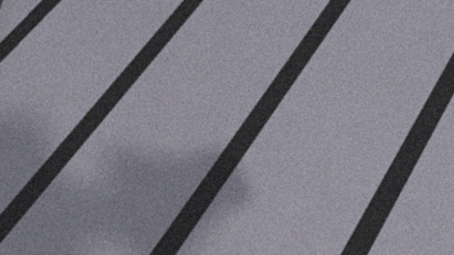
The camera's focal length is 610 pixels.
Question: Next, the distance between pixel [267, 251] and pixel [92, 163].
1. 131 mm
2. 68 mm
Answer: 2

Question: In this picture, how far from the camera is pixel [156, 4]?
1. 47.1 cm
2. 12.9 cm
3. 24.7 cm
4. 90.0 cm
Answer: 3

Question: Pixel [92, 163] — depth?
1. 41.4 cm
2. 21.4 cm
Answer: 2

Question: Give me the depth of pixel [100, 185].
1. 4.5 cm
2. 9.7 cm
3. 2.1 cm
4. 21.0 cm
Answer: 4

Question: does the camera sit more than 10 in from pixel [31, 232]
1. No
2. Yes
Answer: 1

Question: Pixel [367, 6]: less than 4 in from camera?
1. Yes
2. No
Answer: 2

